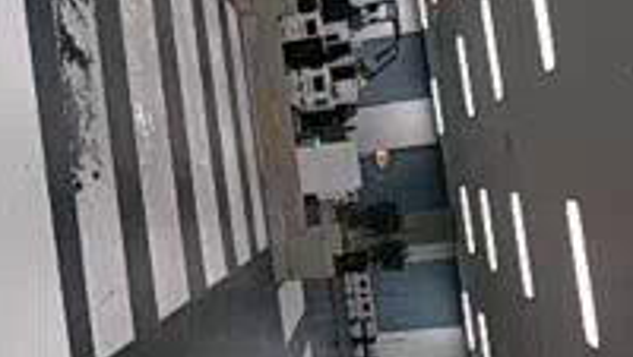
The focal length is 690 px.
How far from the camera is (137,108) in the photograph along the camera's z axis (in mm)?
3168

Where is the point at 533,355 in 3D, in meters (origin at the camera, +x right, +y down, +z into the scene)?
(2.517, 2.109, 8.748)

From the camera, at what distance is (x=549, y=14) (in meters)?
6.230

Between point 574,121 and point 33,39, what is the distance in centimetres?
481.0

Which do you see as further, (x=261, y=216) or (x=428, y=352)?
(x=428, y=352)

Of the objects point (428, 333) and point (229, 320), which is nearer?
point (229, 320)

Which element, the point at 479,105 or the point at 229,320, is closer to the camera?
the point at 229,320

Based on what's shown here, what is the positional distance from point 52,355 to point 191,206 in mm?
3355

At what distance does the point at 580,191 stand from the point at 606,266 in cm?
70.0

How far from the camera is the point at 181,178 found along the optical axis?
378.4 centimetres

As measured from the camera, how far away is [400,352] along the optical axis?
556.41 inches

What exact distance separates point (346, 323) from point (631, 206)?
976.9 cm

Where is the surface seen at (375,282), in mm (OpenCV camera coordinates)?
(1102, 2102, 14299)

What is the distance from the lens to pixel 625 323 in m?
5.444

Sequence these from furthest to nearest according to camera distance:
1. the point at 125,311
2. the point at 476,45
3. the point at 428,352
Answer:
the point at 428,352
the point at 476,45
the point at 125,311

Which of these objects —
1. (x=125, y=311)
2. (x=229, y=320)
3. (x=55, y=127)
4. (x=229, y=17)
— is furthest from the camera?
(x=229, y=17)

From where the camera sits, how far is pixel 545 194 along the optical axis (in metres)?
7.188

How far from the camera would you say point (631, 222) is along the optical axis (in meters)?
5.000

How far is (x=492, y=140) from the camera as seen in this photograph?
9.456 meters

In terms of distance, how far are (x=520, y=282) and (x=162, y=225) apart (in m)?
6.493

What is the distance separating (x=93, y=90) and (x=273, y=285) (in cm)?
405.8

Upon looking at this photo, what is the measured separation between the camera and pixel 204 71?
4.699 metres

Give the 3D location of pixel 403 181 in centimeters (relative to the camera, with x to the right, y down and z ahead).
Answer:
(166.0, 5.6, 1424.6)
